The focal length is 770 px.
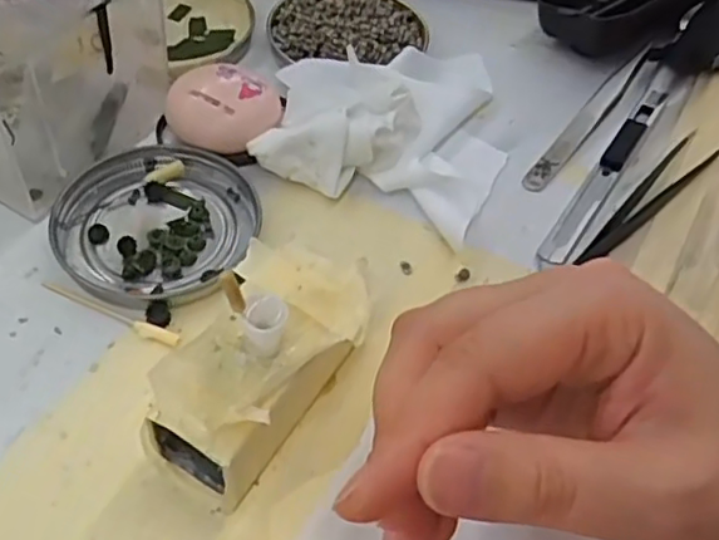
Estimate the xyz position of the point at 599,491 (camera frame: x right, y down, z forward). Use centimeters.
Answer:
(5.1, 4.7, 16.7)

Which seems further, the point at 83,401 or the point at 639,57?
the point at 639,57

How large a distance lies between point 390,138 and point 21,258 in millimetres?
154

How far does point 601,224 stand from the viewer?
32.3cm

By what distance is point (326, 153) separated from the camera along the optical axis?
314 mm

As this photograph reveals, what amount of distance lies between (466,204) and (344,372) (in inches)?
3.82

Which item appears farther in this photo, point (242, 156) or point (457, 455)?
point (242, 156)

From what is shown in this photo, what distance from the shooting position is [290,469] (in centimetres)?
24.5

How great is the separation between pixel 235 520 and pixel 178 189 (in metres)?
0.145

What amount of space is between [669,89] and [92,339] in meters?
0.292

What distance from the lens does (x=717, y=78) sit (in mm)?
383

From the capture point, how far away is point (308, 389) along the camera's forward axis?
261mm

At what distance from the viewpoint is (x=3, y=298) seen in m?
0.277

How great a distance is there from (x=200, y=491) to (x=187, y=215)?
11.6 centimetres

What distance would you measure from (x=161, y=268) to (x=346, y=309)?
8.5 cm

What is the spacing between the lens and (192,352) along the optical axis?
0.230 meters

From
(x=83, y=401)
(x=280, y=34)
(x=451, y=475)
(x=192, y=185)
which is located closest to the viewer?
(x=451, y=475)

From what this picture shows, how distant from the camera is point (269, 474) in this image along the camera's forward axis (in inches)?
9.57

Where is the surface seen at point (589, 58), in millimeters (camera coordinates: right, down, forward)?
(115, -106, 394)

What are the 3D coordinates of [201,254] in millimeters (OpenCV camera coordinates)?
(-62, -6, 298)

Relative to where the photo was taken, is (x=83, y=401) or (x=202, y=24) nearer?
(x=83, y=401)

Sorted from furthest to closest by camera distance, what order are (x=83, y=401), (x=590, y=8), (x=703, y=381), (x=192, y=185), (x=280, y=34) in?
(x=590, y=8) → (x=280, y=34) → (x=192, y=185) → (x=83, y=401) → (x=703, y=381)

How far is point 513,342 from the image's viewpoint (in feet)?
0.576
